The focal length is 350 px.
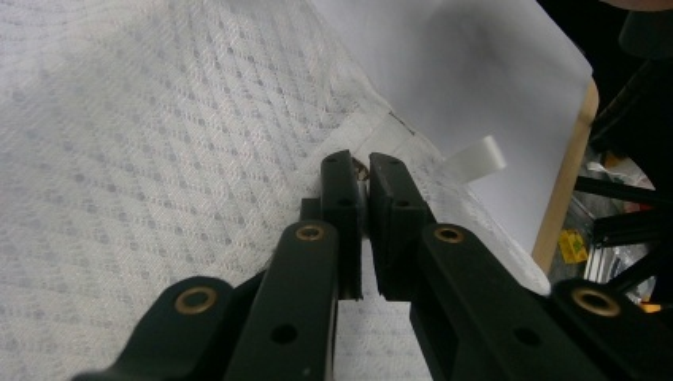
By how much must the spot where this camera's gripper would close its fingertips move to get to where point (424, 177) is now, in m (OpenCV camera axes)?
(0.024, -0.007, 0.022)

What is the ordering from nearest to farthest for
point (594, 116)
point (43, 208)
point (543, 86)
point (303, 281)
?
point (303, 281), point (43, 208), point (543, 86), point (594, 116)

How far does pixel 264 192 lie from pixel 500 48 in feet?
0.549

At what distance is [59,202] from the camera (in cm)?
8.9

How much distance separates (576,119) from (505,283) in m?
0.219

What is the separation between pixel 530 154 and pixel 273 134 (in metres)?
0.137

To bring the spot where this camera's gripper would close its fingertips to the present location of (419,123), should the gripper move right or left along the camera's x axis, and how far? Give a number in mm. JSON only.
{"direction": "right", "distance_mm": 27}

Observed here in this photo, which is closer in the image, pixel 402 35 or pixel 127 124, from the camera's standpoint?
pixel 127 124

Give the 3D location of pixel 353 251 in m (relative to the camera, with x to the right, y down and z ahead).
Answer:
(0.004, 0.015, 0.086)

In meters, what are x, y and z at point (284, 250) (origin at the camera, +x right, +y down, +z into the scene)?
(-0.011, 0.012, 0.071)

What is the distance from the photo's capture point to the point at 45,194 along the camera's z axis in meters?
0.088

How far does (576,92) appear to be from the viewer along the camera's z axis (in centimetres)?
22.0

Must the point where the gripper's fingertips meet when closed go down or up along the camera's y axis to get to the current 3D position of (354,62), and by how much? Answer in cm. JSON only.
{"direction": "up", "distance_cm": 5.5}

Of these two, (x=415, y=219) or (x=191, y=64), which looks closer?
(x=415, y=219)

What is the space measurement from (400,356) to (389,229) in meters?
0.058

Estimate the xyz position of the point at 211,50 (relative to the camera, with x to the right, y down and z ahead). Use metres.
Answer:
(-0.043, -0.048, 0.117)

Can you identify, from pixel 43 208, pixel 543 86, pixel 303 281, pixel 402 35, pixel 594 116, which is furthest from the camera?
pixel 594 116

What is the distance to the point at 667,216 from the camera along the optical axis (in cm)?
108.7

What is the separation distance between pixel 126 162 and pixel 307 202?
0.174 ft

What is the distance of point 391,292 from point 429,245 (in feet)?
0.072

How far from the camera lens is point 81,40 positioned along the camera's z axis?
100 millimetres

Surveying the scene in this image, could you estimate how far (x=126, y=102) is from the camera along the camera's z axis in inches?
4.02

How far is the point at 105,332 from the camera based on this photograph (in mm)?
86

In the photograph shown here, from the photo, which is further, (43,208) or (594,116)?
(594,116)

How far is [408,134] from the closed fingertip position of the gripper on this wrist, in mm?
41

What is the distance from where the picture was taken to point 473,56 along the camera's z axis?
7.23 inches

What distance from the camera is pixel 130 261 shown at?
0.093m
